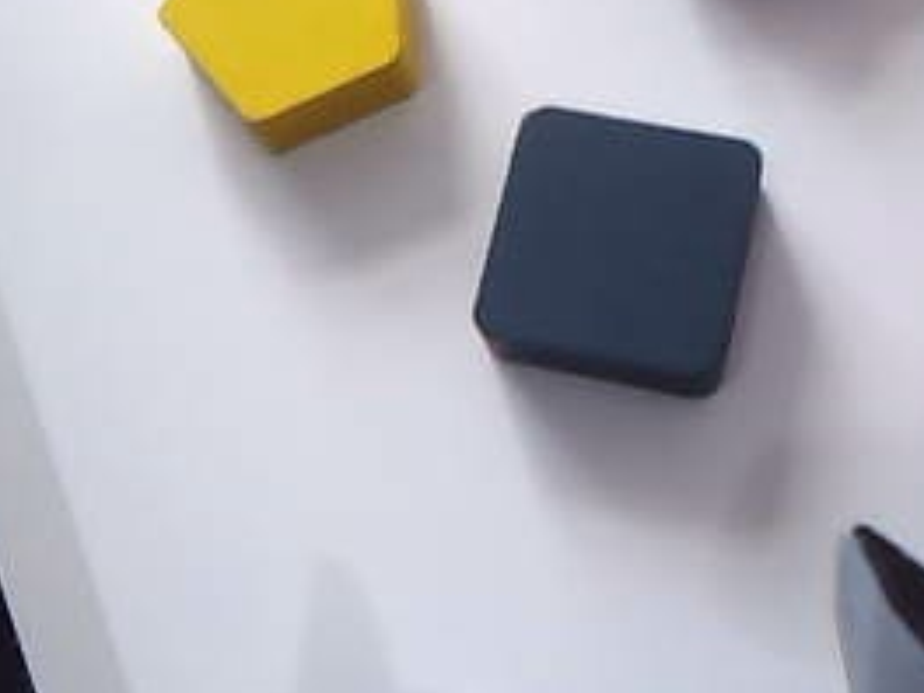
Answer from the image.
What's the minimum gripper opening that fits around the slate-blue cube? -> about 0.032m
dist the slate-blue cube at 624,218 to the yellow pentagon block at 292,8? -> about 0.056m
